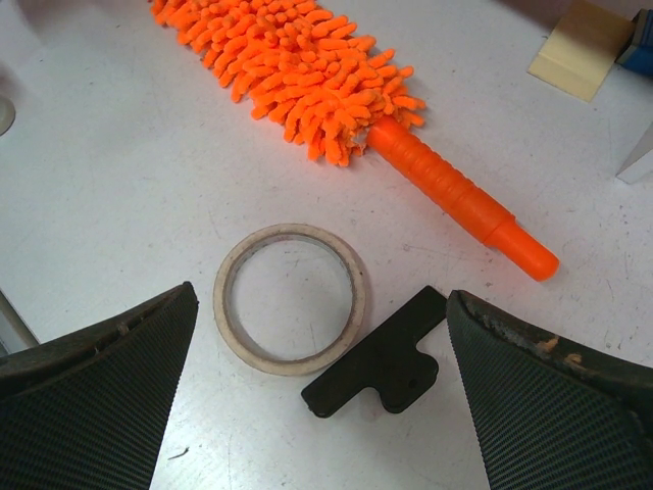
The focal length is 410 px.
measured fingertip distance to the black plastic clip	9.7 cm
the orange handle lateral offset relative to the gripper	right: 7.6 cm
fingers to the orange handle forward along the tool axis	9.8 cm
